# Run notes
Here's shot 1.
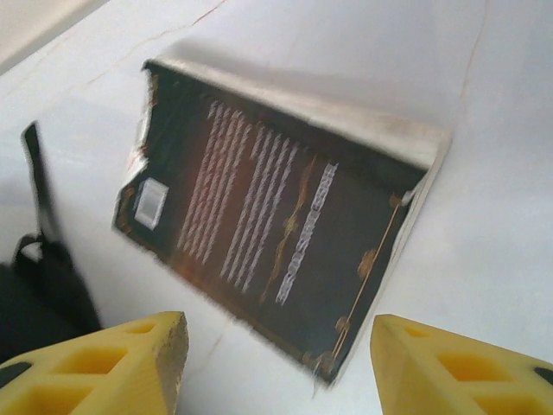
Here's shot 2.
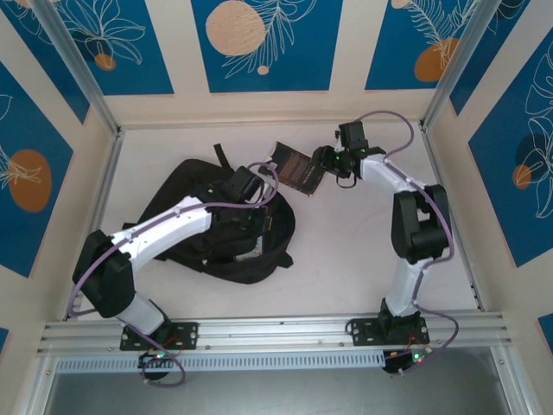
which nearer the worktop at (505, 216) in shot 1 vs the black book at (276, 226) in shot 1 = The worktop.
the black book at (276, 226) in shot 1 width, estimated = 5.6 inches.
